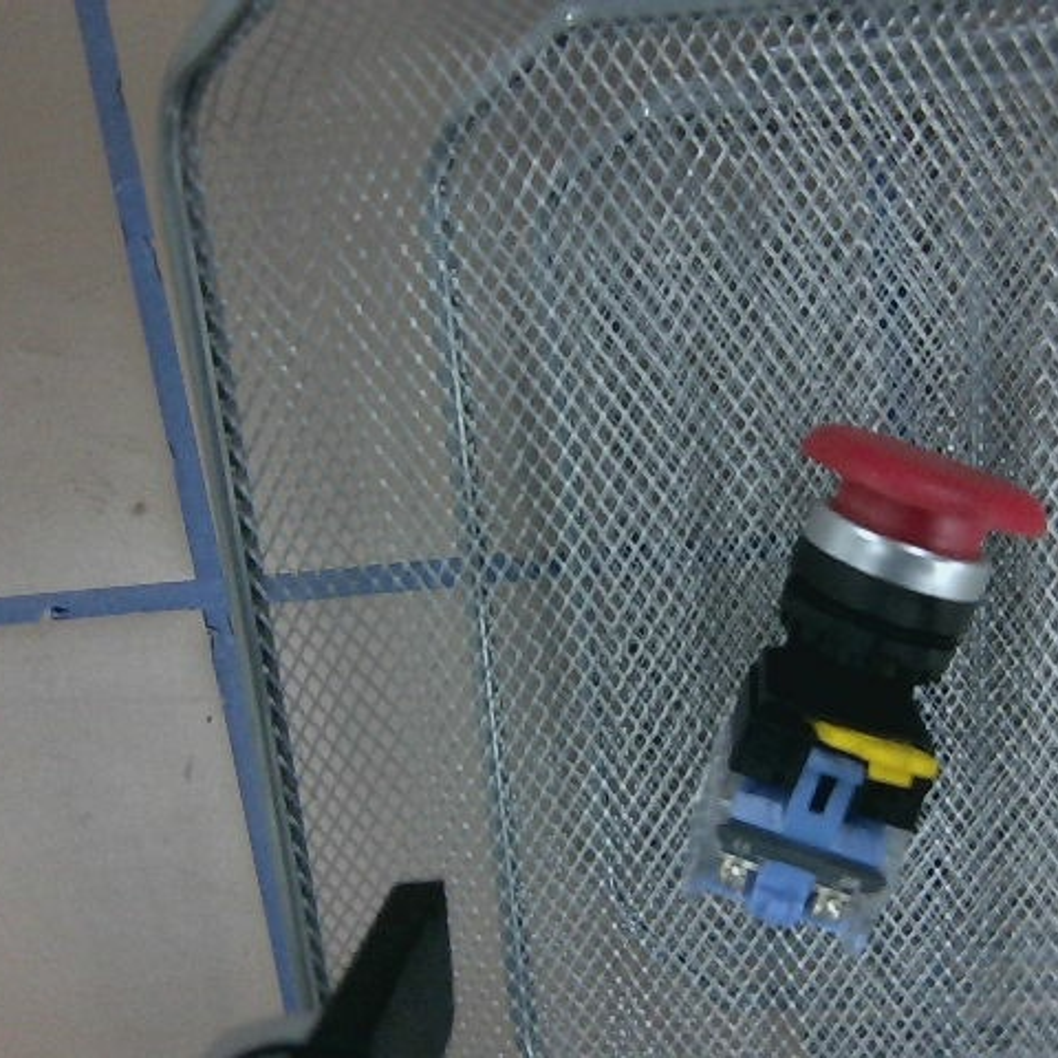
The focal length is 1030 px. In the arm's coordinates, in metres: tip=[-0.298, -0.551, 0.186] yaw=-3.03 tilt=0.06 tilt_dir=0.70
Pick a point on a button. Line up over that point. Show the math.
Button: pixel (862, 664)
Where the gripper would land: (751, 810)
Gap right in the image: about 0.021 m
Gap up in the image: about 0.026 m
Image right, in the arm's axes = (cos(yaw), sin(yaw)) = (cos(-3.03), sin(-3.03)) = (-0.994, -0.111)
Image up, in the arm's axes = (-sin(yaw), cos(yaw)) = (0.111, -0.994)
Move = gap right * image right + gap up * image up = 0.021 * (-0.994, -0.111) + 0.026 * (0.111, -0.994) = (-0.018, -0.028) m
New position = tip + move = (-0.298, -0.551) + (-0.018, -0.028) = (-0.316, -0.579) m
Length of the move = sqrt((-0.018)^2 + (-0.028)^2) = 0.033 m
Lined up already (within 0.02 m)? 0.033 >= 0.02, so no
